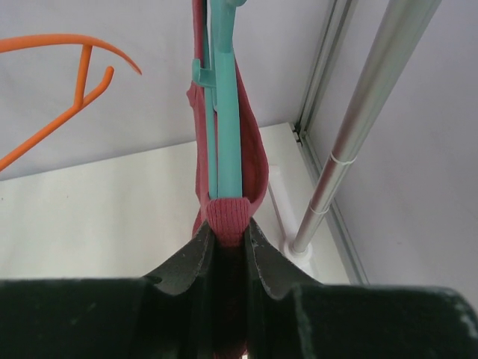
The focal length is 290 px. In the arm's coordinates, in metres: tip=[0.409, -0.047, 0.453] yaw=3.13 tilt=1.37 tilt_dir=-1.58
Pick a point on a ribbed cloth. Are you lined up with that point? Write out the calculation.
Ribbed cloth: at (228, 216)
Where the gripper would land, going straight down: (231, 221)
Gap right in the image: about 0.000 m
Gap up in the image: about -0.009 m
Image right, in the arm's axes = (cos(yaw), sin(yaw)) = (cos(3.13), sin(3.13)) = (-1.000, 0.012)
Image up, in the arm's axes = (-sin(yaw), cos(yaw)) = (-0.012, -1.000)
Move = gap right * image right + gap up * image up = 0.000 * (-1.000, 0.012) + (-0.009) * (-0.012, -1.000) = (0.000, 0.009) m
Target = tip + move = (0.409, -0.047) + (0.000, 0.009) = (0.409, -0.038) m
Length of the move = sqrt(0.000^2 + 0.009^2) = 0.009 m
Lined up (within 0.02 m)? 0.009 < 0.02, so yes
